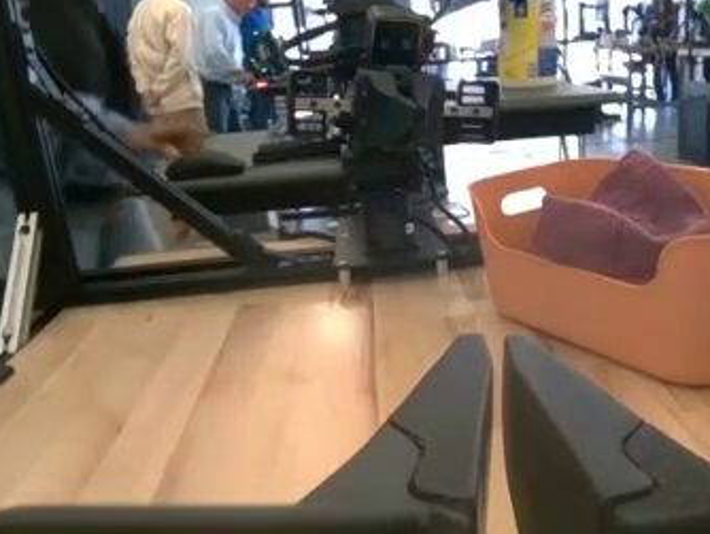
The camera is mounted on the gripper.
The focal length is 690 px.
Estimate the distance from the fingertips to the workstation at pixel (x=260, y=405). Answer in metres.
0.437 m
